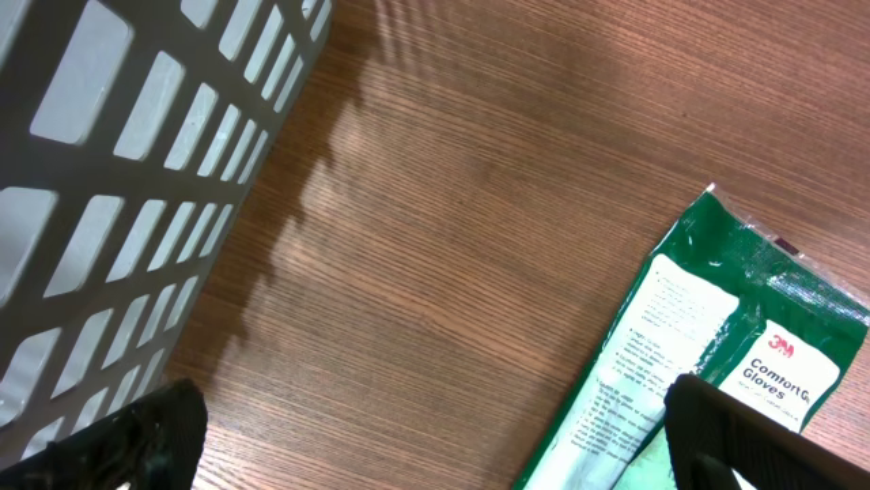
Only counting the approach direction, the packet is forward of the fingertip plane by 0.131 metres.
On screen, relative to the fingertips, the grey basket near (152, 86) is higher.
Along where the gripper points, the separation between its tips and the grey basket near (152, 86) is 0.040 metres.
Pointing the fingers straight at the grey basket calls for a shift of 0.067 metres left and 0.060 metres up.
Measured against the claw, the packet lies right.
